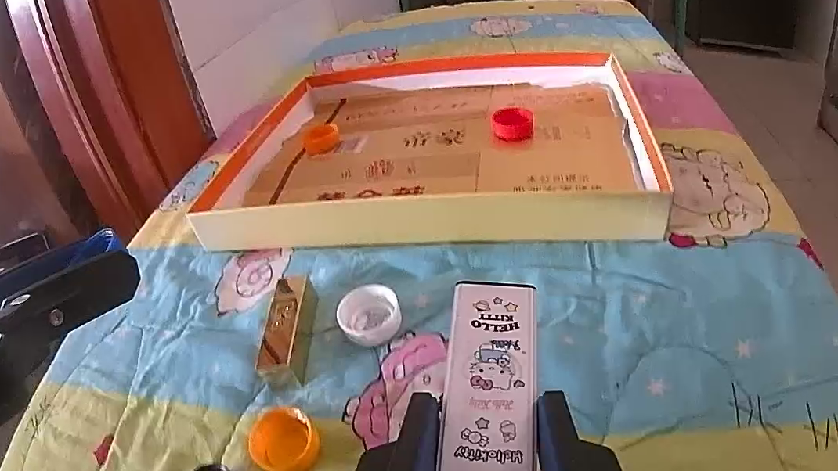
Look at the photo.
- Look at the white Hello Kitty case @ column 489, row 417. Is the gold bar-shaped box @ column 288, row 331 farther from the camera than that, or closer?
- farther
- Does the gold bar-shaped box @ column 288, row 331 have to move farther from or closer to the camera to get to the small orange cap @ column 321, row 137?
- farther
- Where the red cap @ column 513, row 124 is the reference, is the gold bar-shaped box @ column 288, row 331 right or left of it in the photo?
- left
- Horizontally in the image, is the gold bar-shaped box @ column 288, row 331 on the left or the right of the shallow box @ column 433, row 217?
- left
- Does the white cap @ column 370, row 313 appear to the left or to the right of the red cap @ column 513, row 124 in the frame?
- left
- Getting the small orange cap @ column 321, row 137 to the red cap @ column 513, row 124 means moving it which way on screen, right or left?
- right
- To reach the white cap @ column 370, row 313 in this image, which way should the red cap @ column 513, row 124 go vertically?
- down
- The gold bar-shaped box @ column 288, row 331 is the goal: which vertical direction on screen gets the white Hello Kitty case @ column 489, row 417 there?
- up
